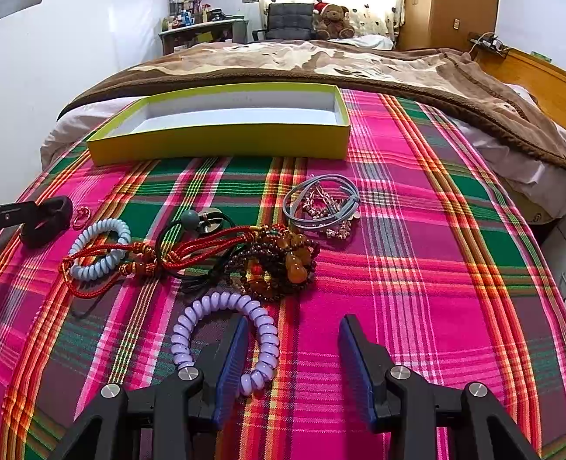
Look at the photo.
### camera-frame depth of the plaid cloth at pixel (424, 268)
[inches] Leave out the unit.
5.8

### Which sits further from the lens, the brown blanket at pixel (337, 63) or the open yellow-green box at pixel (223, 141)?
brown blanket

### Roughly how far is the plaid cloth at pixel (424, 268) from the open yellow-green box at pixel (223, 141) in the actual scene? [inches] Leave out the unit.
7.5

